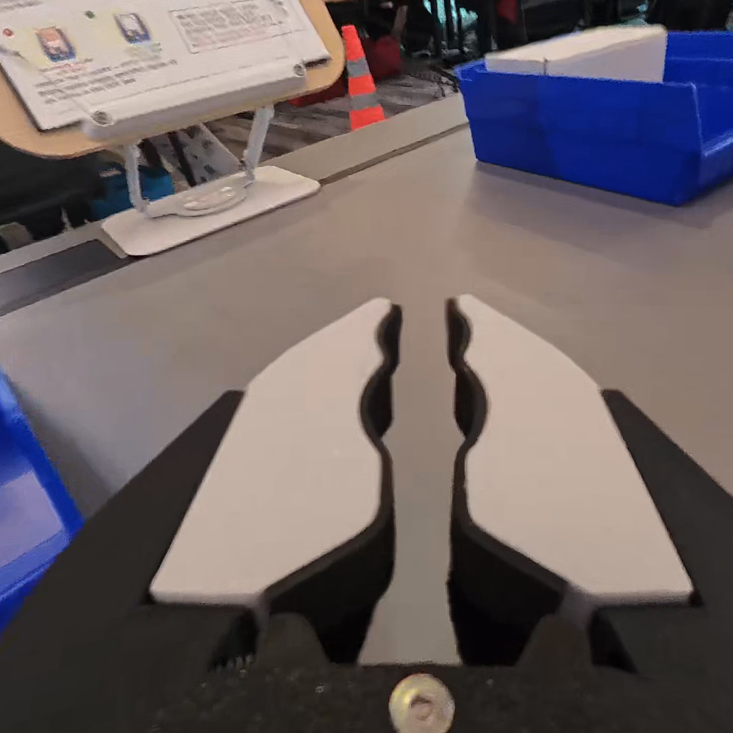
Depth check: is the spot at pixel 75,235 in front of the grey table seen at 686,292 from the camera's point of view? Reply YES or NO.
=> NO
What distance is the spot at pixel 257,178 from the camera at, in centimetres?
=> 69 cm
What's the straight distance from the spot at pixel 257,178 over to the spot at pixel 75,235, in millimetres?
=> 218 mm
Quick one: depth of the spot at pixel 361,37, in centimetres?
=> 458 cm
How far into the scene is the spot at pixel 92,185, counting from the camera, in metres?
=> 1.82 m
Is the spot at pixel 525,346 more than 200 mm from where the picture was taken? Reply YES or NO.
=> NO
